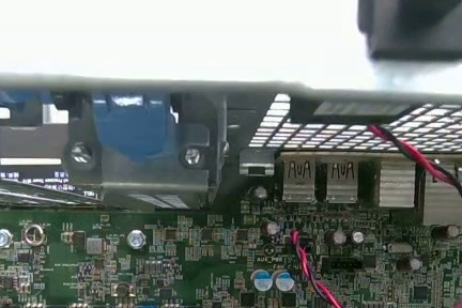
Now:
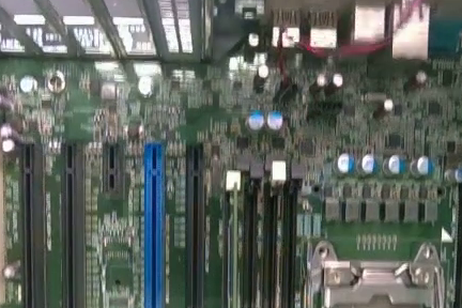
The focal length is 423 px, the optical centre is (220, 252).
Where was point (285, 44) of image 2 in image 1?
[297, 201]
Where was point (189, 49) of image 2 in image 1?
[188, 205]
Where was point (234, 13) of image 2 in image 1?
[240, 172]
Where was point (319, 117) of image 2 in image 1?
[335, 269]
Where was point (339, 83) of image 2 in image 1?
[359, 240]
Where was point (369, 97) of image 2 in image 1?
[392, 247]
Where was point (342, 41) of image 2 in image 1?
[364, 197]
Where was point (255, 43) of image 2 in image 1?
[262, 195]
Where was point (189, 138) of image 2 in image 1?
[187, 296]
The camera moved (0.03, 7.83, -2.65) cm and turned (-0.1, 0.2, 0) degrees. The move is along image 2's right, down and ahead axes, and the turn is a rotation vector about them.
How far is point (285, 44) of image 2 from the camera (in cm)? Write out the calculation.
In image 1: (297, 201)
Lens distortion: small
With the camera's turn undone = (297, 201) rotated by (0.1, -0.2, 0) degrees = (295, 200)
Parallax in y = 200 − 44 = 156 px
Pixels from centre = 200 − 252 = -52 px
Depth = (focal length × move down − pixels from centre × move ahead) / parallax = (423 × 7.83 − (-52) × (-2.65)) / 156 = (3312.09 − 137.8) / 156 = 3174.29 / 156 = 20.3 cm
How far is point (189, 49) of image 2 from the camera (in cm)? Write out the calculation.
In image 1: (188, 205)
Lens distortion: small
With the camera's turn undone = (188, 205) rotated by (0.1, -0.2, 0) degrees = (187, 204)
Parallax in y = 204 − 49 = 155 px
Pixels from centre = 204 − 252 = -48 px
Depth = (focal length × move down − pixels from centre × move ahead) / parallax = (423 × 7.83 − (-48) × (-2.65)) / 155 = (3312.09 − 127.2) / 155 = 3184.89 / 155 = 20.5 cm
